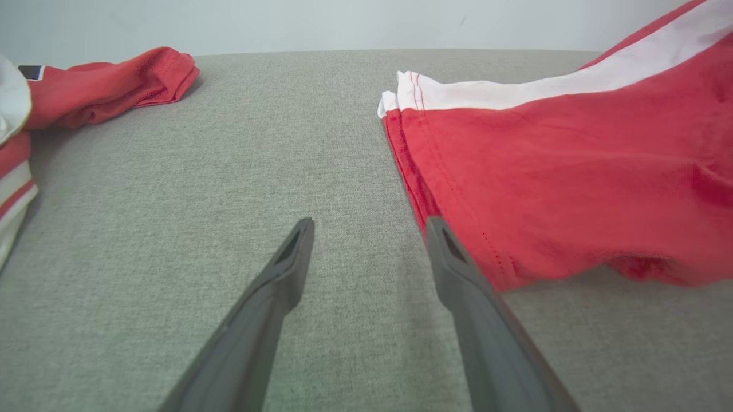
<question>From this vantage point, how far off is the hem seen at [452, 188]?
(1) 13.3 inches (2) 6.2 inches (3) 2.9 inches (4) 1.3 inches</question>
<answer>(2) 6.2 inches</answer>
<question>need distance the hem seen at [452, 188] to point [78, 138]
(1) 10.7 inches (2) 5.0 inches</question>
<answer>(1) 10.7 inches</answer>
<question>Which would the camera see as farther away: point [355, 159] or point [280, 30]?
(1) point [355, 159] (2) point [280, 30]</question>
<answer>(2) point [280, 30]</answer>
<question>Is the separation between point [331, 18] and the camera under 45 inches?
(1) No (2) Yes</question>
<answer>(2) Yes</answer>
<question>Taking depth into account, what's the distance between point [501, 64] and point [331, 18]?
(1) 12.8 inches (2) 3.7 inches (3) 6.9 inches (4) 2.0 inches</question>
<answer>(1) 12.8 inches</answer>
<question>Camera distance of point [501, 64]?
(1) 11.5 inches (2) 5.8 inches (3) 22.7 inches</question>
<answer>(1) 11.5 inches</answer>
<question>Checking: how far is point [83, 229] from my camera right now?
(1) 5.6 inches (2) 2.8 inches</question>
<answer>(1) 5.6 inches</answer>
<question>How much deeper does point [78, 138] sit in the image than point [374, 320]?
(1) 3.0 inches (2) 8.0 inches (3) 4.9 inches (4) 1.8 inches</question>
<answer>(1) 3.0 inches</answer>
